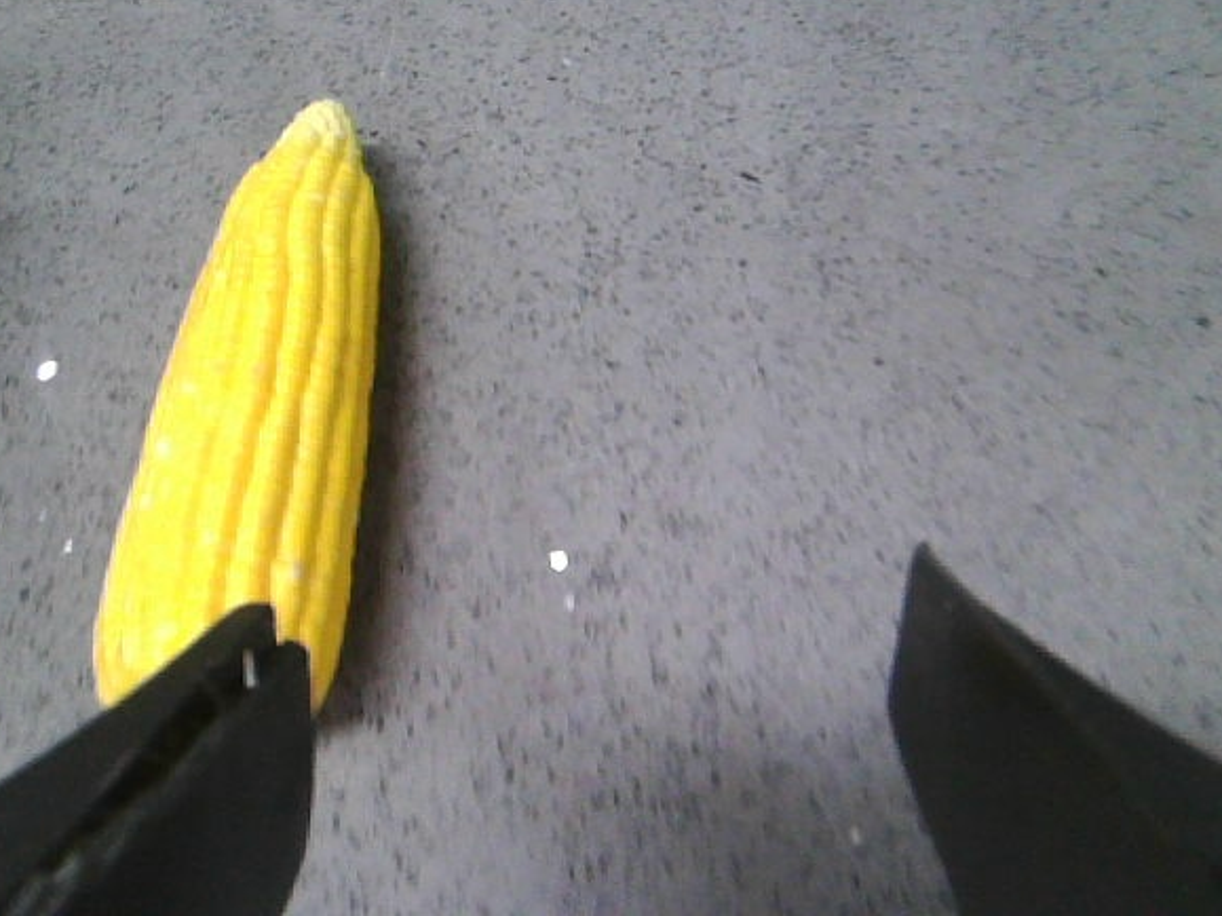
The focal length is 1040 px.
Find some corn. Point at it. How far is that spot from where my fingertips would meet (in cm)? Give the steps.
Where the fingertips would meet: pixel (600, 670), depth ≈ 11.7 cm
Corn: pixel (239, 513), depth ≈ 21.8 cm
Ahead = object depth − fingertip depth = 21.8 − 11.7 = 10.1 cm
Right of the fingertips ≈ -7.3 cm
Down from the fingertips ≈ -0.5 cm
Straight-line distance = √(ahead² + right² + down²) = √(10.1² + (-7.3)² + (-0.5)²) = 12.5 cm
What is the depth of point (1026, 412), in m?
0.264
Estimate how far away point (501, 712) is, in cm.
23.5
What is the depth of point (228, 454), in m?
0.224
